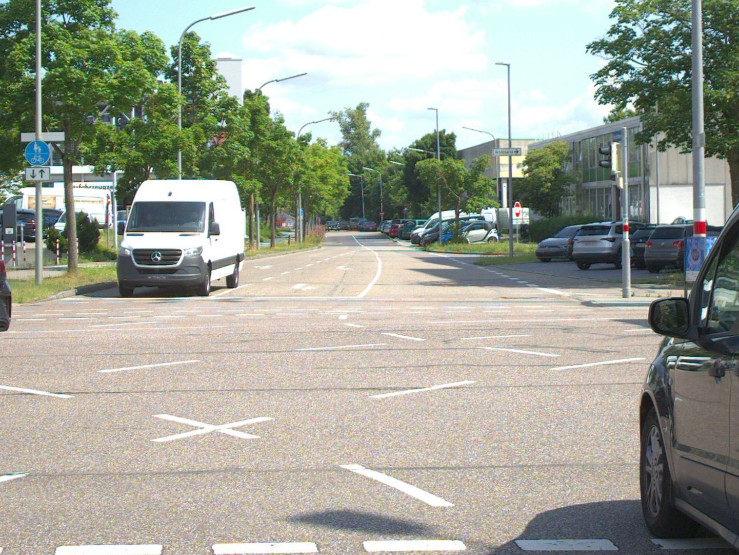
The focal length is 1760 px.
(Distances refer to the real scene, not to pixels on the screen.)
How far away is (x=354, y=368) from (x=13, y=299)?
3904 millimetres

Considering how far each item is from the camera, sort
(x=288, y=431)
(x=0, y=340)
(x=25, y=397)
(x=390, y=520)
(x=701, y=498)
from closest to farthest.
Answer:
(x=701, y=498) < (x=390, y=520) < (x=288, y=431) < (x=25, y=397) < (x=0, y=340)

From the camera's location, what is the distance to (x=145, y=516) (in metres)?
9.05

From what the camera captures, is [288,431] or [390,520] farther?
[288,431]

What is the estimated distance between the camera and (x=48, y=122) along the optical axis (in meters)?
45.2

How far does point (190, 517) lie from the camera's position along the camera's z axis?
9036mm

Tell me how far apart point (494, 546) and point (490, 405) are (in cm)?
575

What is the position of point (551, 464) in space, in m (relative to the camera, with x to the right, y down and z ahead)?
(1.12, 1.14, 10.85)

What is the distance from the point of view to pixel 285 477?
33.7 ft

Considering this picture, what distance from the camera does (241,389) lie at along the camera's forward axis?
15.2m

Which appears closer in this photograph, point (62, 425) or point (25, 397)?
point (62, 425)

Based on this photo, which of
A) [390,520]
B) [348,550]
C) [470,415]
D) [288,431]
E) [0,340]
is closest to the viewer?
[348,550]

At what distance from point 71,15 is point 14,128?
3179mm

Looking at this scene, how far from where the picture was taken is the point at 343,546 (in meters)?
8.29

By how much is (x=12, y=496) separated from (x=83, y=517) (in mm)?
788

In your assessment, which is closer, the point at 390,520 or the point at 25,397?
the point at 390,520

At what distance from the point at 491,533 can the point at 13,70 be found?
37409 mm

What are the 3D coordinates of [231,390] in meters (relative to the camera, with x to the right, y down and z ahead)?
(-1.21, 0.98, 15.35)

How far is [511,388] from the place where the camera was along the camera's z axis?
15284mm

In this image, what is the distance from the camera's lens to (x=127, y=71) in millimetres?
42056

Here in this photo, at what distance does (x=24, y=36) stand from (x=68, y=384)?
29344mm

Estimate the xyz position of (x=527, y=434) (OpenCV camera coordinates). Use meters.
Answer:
(1.10, 1.08, 12.23)

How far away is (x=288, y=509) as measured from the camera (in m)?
9.30
